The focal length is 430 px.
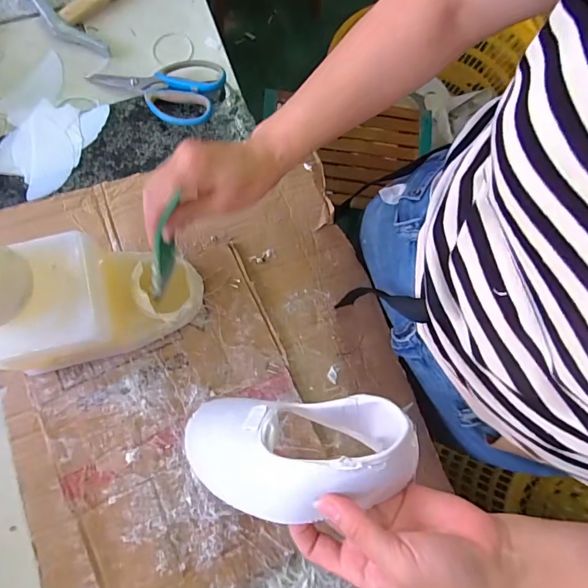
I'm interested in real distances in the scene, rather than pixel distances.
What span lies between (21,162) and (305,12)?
49.11 inches

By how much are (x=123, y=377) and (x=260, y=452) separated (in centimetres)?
22.2

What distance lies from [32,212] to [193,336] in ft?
0.797

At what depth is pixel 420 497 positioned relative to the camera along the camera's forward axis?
1.073ft

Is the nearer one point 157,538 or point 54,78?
point 157,538

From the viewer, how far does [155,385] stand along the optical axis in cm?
46.6

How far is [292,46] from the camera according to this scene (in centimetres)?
145.2

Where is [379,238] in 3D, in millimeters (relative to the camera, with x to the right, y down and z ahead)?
(94, -64, 500)

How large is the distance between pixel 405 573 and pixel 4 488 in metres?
0.429

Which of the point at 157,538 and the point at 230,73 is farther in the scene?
the point at 230,73

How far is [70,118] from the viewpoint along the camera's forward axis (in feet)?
1.651

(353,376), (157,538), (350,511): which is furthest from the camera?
(353,376)

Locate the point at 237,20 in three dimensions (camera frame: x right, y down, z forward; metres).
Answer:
(-0.179, -0.862, 1.308)

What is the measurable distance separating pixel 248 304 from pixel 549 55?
1.141 ft

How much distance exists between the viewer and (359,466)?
295 millimetres

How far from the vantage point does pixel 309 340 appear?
0.512 metres

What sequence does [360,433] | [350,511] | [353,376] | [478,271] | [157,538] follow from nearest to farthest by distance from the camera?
1. [350,511]
2. [478,271]
3. [360,433]
4. [157,538]
5. [353,376]

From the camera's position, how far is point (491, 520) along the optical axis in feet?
1.011

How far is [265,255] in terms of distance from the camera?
520 mm

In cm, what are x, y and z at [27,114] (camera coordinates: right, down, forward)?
(-33.3, -22.5, 49.8)

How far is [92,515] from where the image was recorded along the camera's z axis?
0.434 metres

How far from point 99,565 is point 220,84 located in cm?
55.6

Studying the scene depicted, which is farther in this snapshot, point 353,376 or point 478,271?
point 353,376
